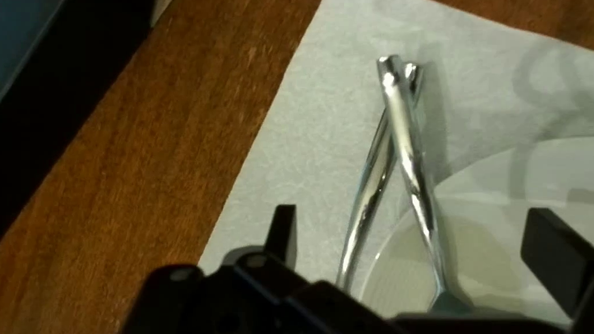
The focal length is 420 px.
> For the dark box at (x=2, y=82) and the silver fork at (x=414, y=168), which is farther from the camera?
The dark box is more distant.
> Estimate the camera's range to the white plate at (x=563, y=180).
The depth is 19.5 cm.
> How far away from the viewer does pixel (x=430, y=296) sit?
22.0 cm or so.
> Which is farther away in this picture, pixel (x=47, y=280) or pixel (x=277, y=240)?
I think pixel (x=47, y=280).
> Estimate the camera's range to pixel (x=143, y=314).
It's about 9.5 cm away.
